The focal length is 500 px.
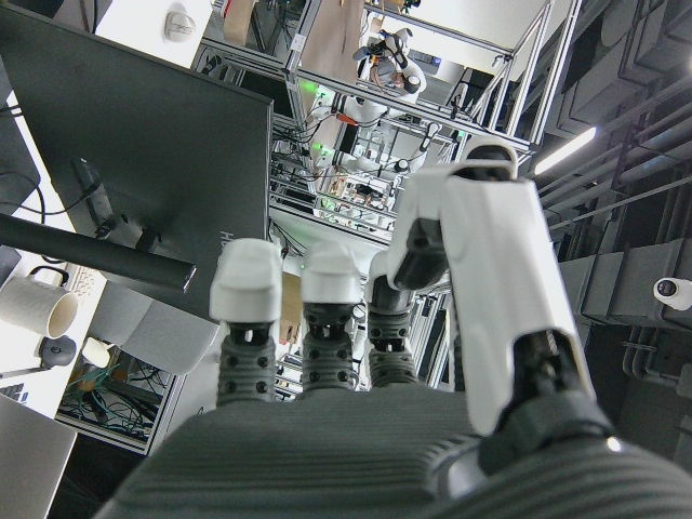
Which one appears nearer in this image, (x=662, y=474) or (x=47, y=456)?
(x=662, y=474)

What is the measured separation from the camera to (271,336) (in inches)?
7.45

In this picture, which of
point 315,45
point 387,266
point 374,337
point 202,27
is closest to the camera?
point 387,266

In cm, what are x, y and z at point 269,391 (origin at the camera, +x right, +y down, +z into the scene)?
(-2.9, 4.7, 18.4)

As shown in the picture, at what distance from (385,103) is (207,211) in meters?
1.865

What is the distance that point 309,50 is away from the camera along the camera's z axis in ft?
7.775

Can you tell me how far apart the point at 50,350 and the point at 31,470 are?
11.54 inches

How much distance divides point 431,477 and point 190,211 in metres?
0.595

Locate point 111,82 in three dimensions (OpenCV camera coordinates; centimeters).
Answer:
(-24.6, -18.8, 52.2)

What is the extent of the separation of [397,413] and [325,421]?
0.019m

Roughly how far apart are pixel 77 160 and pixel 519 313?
2.196ft

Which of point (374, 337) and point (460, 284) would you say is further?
point (374, 337)

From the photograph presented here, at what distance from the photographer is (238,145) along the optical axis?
0.531 meters

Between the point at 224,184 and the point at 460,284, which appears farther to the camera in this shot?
the point at 224,184

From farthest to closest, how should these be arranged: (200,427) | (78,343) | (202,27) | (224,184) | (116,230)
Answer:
(202,27), (78,343), (116,230), (224,184), (200,427)

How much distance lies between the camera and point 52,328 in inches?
33.68

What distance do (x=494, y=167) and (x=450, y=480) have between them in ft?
0.276

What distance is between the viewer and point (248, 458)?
4.26 inches

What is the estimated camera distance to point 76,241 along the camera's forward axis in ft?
2.117

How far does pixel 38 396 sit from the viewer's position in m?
1.023

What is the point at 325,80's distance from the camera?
2320mm

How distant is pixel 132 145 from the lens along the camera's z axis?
0.582 metres

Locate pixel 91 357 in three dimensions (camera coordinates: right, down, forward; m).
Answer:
(-0.752, 0.277, 1.472)
